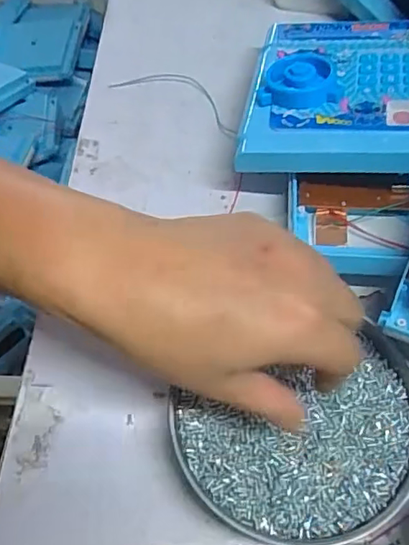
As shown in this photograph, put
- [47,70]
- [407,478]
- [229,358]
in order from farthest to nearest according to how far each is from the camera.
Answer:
[47,70]
[407,478]
[229,358]

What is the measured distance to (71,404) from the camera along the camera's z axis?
0.312m

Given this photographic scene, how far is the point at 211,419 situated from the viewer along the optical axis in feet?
0.972

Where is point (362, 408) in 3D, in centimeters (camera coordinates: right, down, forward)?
(8.9, 7.7, 29.6)

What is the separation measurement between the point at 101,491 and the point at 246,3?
0.437 meters

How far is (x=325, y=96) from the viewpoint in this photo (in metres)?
0.351

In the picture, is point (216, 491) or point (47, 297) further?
point (216, 491)

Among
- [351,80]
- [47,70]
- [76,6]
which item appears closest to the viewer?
[351,80]

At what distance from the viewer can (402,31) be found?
0.404m

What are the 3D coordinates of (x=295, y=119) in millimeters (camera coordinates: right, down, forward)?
(59, -99, 350)

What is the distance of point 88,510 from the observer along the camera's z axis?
0.932ft

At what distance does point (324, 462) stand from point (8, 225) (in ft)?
0.645

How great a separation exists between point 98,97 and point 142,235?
0.822 ft

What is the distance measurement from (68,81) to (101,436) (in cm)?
73.7

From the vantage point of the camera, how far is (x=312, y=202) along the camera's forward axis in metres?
0.353

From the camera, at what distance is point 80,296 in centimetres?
21.4

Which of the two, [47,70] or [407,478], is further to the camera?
[47,70]

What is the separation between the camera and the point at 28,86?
0.879 metres

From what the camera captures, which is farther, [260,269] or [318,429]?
[318,429]

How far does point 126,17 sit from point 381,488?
447 millimetres

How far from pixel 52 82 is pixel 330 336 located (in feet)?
2.614

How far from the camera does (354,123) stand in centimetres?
33.9

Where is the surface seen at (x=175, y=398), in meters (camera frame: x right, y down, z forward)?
(-0.016, 0.070, 0.297)
